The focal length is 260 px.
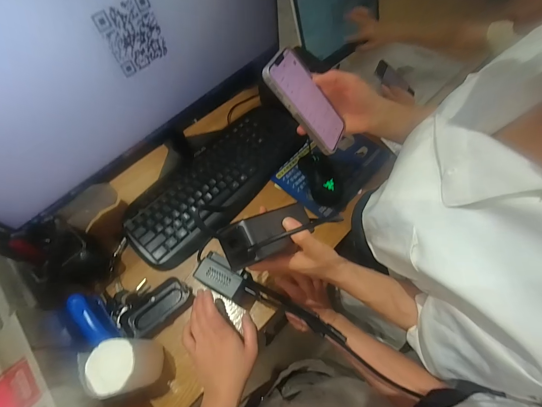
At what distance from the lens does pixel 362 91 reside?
374mm

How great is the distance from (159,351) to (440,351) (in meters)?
0.40

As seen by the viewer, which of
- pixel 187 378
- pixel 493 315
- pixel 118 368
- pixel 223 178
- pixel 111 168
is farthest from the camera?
pixel 223 178

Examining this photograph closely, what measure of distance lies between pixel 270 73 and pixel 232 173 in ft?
0.81

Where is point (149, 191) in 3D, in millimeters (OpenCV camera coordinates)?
(-241, -24, 519)

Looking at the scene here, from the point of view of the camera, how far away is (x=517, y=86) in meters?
0.29

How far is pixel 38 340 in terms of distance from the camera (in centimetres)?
31.3

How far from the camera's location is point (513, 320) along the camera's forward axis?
0.708 feet

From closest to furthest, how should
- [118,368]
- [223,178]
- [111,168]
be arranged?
[118,368]
[111,168]
[223,178]

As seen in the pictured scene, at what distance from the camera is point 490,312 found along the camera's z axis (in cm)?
22.8

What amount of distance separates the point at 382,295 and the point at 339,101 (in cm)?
28.9

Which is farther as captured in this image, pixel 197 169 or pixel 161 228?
pixel 197 169

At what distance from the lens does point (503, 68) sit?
317 mm

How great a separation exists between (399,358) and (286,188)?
35.0 centimetres

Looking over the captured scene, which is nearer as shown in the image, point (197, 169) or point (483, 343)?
point (483, 343)

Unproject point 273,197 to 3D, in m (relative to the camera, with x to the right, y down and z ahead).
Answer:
(0.005, -0.013, 0.541)

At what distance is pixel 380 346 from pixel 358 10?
0.77m

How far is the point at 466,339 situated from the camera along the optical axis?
0.27m

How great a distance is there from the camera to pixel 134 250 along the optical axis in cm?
48.1

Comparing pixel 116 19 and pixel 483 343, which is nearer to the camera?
pixel 483 343

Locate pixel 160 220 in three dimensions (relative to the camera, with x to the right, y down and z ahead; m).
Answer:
(-0.206, 0.031, 0.486)

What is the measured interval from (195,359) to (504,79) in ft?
1.81

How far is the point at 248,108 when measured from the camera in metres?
0.65
